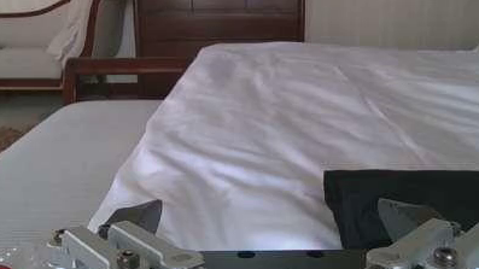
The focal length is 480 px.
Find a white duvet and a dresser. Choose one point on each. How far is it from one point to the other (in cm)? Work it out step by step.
White duvet: pixel (234, 153), depth ≈ 66.7 cm
Dresser: pixel (183, 15), depth ≈ 320.2 cm
Gap in the image plane ≈ 76.6 cm
Depth gap = 320.2 − 66.7 = 253.5 cm
Straight-line distance = √(gap in the image plane² + depth gap²) = √(76.6² + 253.5²) = 264.8 cm
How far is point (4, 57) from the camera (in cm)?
306.3
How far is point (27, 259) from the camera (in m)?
0.61
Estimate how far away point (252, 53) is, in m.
1.54
